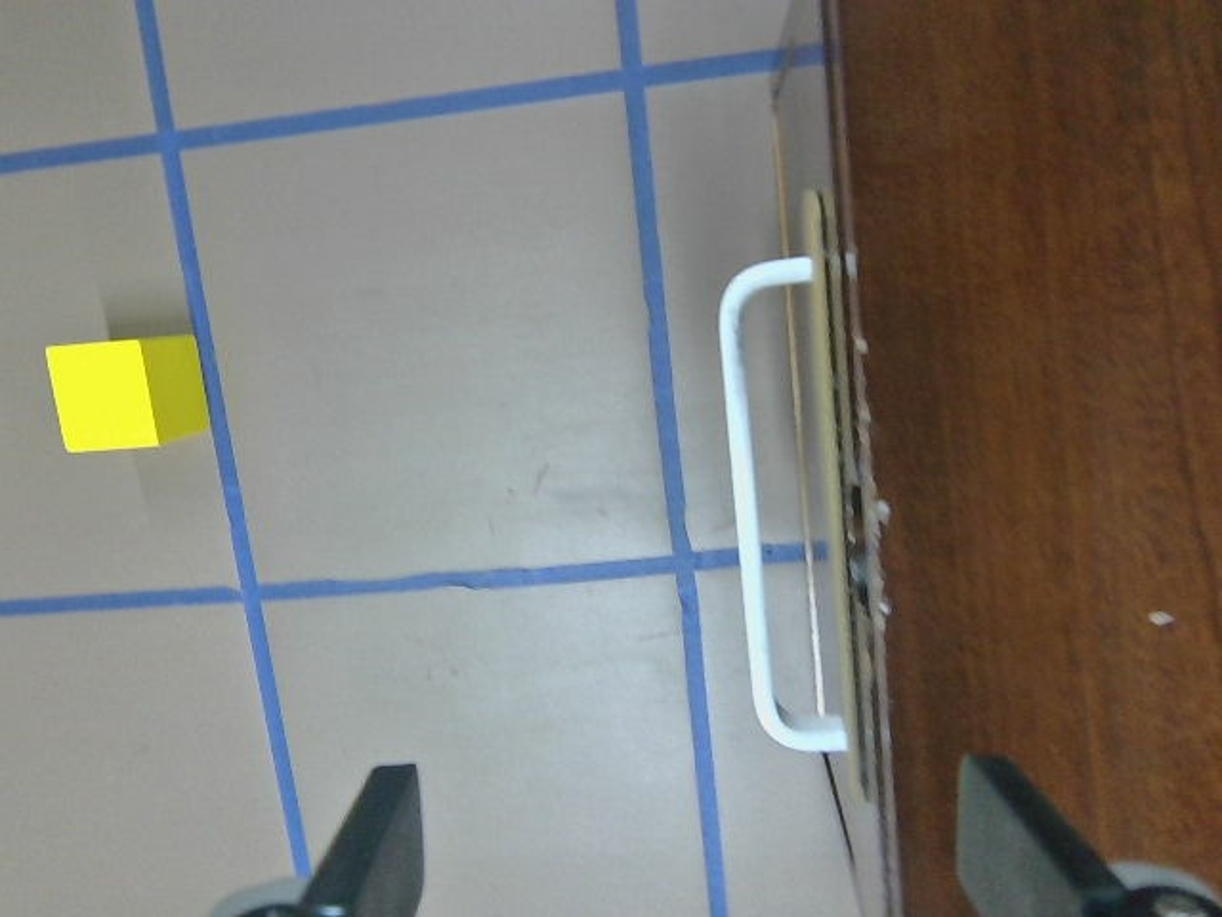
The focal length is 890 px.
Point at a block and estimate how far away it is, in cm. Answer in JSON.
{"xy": [125, 392], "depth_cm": 42.7}
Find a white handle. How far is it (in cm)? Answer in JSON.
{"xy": [799, 730], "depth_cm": 33.1}
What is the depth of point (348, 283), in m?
0.457
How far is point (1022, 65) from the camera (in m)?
0.217
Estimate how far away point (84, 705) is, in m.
0.517
